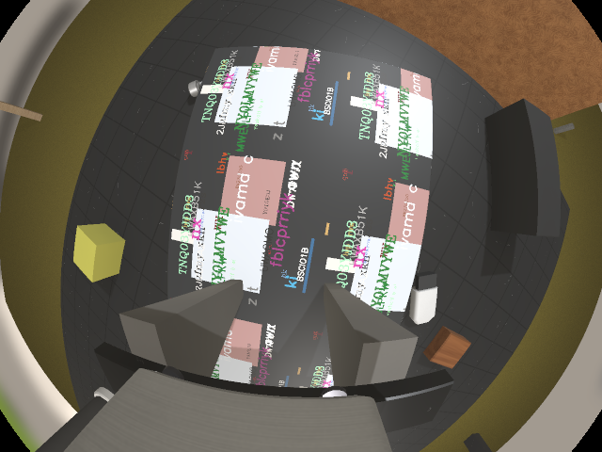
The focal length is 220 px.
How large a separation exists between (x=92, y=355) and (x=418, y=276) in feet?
1.557

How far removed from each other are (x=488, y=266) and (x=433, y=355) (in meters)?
0.110

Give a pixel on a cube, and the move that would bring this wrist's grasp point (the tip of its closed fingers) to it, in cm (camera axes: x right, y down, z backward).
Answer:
[98, 250], offset (-18.0, -1.2, -2.5)

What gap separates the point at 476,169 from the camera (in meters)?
0.165

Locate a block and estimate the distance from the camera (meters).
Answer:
(447, 347), 0.158 meters

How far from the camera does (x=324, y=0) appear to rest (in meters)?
0.157

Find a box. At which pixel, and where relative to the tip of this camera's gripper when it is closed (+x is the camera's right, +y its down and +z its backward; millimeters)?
(300, 199), offset (10, -49, 1)

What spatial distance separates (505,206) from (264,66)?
237 mm

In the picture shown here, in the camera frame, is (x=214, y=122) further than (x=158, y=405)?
Yes

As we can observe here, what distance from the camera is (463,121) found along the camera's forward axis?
163 millimetres

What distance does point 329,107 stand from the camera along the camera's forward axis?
112 millimetres

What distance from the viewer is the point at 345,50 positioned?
0.533 feet

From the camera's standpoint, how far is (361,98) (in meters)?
0.111

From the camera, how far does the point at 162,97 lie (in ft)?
0.558

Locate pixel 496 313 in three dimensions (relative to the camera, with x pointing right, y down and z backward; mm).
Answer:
(233, 104, -173)

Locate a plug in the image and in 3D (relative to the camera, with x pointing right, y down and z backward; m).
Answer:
(423, 298), at (0.105, 0.061, -0.160)

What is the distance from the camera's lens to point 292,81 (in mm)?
112

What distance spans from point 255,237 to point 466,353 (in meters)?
0.272

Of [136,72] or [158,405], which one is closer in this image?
[158,405]

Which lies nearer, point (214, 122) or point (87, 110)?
point (214, 122)

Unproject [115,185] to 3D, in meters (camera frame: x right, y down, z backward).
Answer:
(-0.204, -0.044, -0.177)
